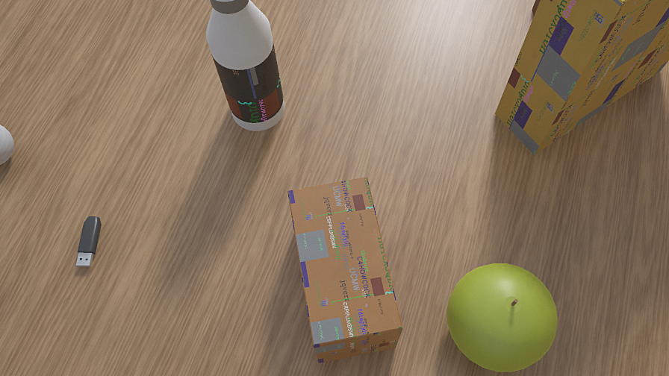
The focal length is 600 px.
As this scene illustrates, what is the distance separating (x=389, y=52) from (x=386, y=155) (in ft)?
0.400

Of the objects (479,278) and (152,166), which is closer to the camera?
(479,278)

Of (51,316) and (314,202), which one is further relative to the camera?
(51,316)

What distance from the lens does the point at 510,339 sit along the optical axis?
0.423 metres

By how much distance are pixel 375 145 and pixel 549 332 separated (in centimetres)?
23.4

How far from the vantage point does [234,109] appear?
1.839 ft

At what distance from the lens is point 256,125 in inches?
22.64

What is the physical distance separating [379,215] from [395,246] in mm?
32

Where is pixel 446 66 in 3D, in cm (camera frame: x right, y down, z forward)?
(11.4, -12.4, 61.1)

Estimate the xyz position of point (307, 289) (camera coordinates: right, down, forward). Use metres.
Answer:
(-0.020, 0.074, 0.435)

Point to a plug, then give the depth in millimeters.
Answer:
[88,241], 528 millimeters

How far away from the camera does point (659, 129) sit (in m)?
0.573

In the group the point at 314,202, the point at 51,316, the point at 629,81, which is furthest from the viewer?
the point at 629,81

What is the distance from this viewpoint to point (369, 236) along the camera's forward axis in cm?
45.2

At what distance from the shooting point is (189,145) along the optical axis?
57.9 centimetres

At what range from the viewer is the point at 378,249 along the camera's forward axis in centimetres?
44.7

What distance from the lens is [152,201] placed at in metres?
0.555

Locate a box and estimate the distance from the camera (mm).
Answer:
(344, 270), 441 mm

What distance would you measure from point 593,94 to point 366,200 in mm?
226
